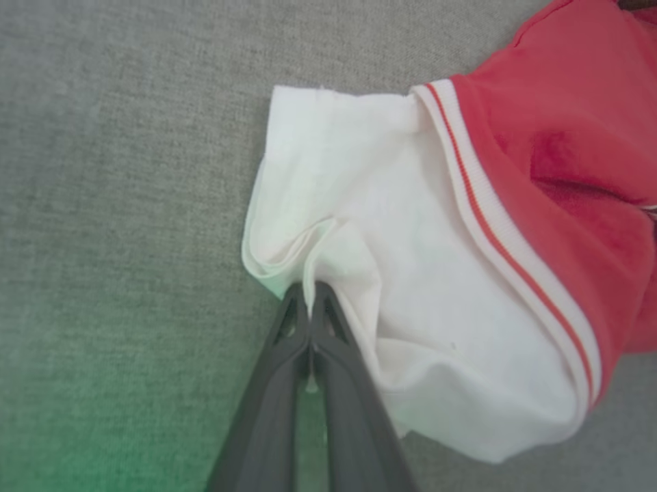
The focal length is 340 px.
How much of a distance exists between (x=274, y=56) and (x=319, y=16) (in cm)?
2.6

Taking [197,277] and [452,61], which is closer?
[197,277]

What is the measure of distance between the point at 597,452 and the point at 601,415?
15mm

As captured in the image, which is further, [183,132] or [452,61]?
[452,61]

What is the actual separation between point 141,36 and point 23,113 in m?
0.04

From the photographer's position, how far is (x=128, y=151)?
0.09 m

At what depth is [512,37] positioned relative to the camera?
0.498 ft

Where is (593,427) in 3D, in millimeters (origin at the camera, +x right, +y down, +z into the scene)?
(106, 73, 136)

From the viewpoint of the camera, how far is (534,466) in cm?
12.6

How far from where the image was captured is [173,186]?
9.2 centimetres

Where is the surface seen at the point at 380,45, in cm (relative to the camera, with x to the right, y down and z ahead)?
(1.9, -7.6, 12.5)

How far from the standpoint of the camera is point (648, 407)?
0.479ft

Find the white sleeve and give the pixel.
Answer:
[398, 272]

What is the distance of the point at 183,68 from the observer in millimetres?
99

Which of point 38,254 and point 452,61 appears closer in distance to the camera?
point 38,254

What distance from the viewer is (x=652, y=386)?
14.8cm

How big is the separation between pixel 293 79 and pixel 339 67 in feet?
0.06

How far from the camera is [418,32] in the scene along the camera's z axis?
0.13 meters
